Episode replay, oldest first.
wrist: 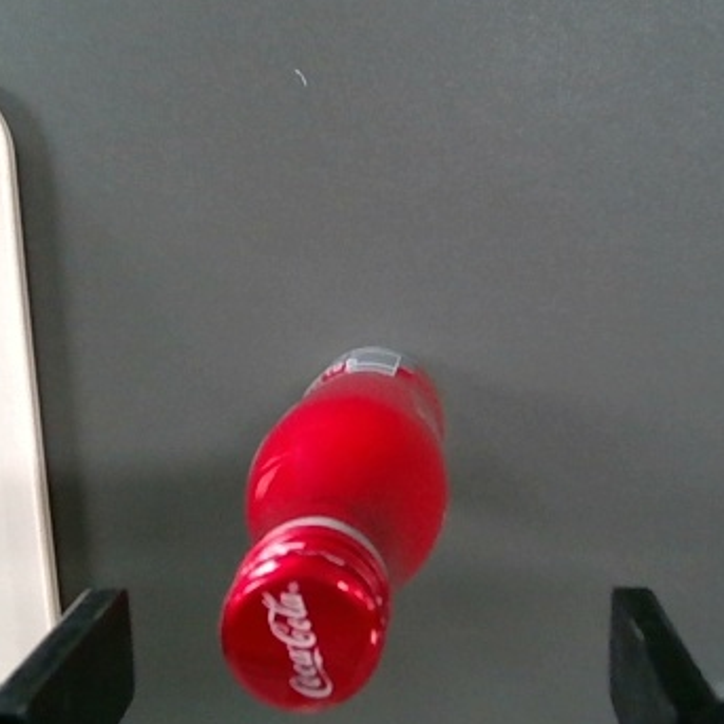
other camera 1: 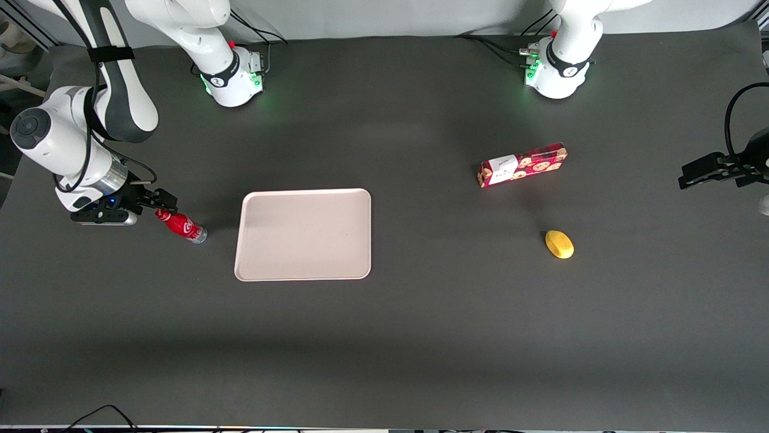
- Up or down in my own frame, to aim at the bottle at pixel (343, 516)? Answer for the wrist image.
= up
